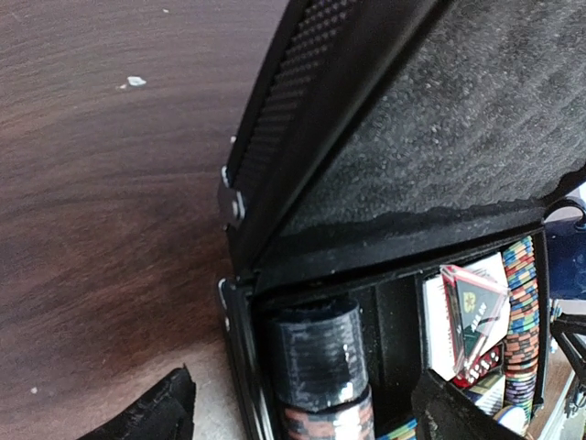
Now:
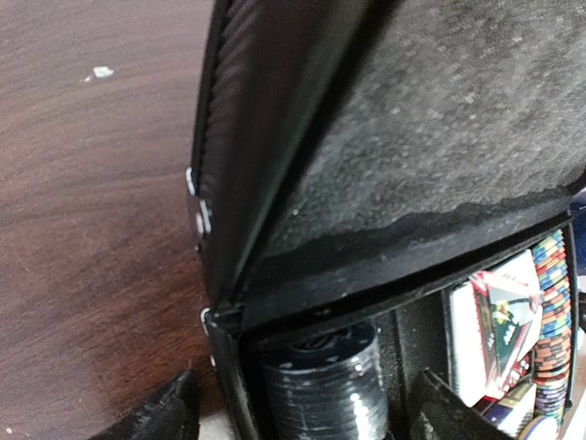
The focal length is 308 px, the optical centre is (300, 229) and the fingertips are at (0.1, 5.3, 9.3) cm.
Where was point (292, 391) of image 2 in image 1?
[290, 345]
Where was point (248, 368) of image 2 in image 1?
[255, 328]
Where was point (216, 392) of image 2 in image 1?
[223, 357]
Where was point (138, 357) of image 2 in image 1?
[159, 324]
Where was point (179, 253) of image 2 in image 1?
[199, 237]
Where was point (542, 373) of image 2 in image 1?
[511, 366]
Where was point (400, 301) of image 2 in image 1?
[378, 279]
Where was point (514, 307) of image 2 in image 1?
[481, 300]
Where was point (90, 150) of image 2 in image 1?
[125, 148]
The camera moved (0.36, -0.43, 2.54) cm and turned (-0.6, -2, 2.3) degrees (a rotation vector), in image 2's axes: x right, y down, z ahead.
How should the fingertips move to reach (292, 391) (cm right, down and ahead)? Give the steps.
Match in image 1: (290, 345)
Lens distortion: too large to triangulate
Estimated depth: about 7.5 cm
Right of the camera: about -0.2 cm
Down from the camera: about 4.3 cm
From the fingertips = (right, down, depth) - fingertips = (-0.2, 4.3, 7.5) - (0.1, 5.3, 9.3) = (-0.3, -1.0, -1.8) cm
Between the fingers? maybe
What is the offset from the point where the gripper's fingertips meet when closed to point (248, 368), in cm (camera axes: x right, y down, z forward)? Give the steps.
Match in image 1: (255, 328)
Lens distortion: too large to triangulate
Estimated depth: about 7.8 cm
Right of the camera: about -1.4 cm
Down from the camera: about 3.8 cm
From the fingertips = (right, down, depth) - fingertips = (-1.4, 3.8, 7.8) - (0.1, 5.3, 9.3) = (-1.5, -1.5, -1.5) cm
Between the fingers? no
